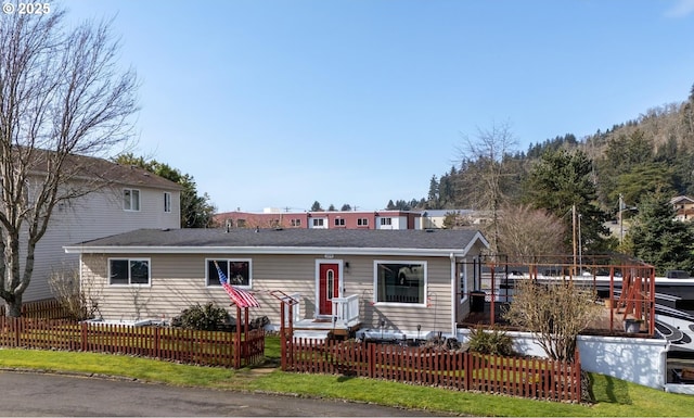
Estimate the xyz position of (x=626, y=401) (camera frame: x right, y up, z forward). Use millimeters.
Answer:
(6137, -4218, 11461)

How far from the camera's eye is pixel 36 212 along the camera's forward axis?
652 inches

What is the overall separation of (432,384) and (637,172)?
72596 millimetres

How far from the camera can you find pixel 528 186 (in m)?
48.3

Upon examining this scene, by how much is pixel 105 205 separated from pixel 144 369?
51.1 ft

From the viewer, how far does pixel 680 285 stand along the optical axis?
18797mm

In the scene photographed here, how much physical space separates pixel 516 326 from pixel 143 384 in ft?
33.7

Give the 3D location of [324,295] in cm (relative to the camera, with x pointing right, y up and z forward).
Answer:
(-74, -288, 1731)

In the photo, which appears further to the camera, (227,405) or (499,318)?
(499,318)

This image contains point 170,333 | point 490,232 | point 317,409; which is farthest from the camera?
point 490,232

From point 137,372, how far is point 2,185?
840 centimetres

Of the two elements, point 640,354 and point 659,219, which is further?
point 659,219

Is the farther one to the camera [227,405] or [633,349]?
[633,349]

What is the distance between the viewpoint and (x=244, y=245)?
17.6m

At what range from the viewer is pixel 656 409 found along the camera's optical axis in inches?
432

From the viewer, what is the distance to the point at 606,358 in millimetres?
14258

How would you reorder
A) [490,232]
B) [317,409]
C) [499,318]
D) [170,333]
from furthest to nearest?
[490,232]
[499,318]
[170,333]
[317,409]

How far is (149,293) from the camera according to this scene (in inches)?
730

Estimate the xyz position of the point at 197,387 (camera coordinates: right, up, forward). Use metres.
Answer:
(-3.31, -3.95, 11.59)

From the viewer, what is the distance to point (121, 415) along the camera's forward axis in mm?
9570

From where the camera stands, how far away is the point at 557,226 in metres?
37.1

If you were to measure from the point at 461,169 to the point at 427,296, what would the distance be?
3341cm

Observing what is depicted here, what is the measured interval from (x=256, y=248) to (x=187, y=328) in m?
3.33
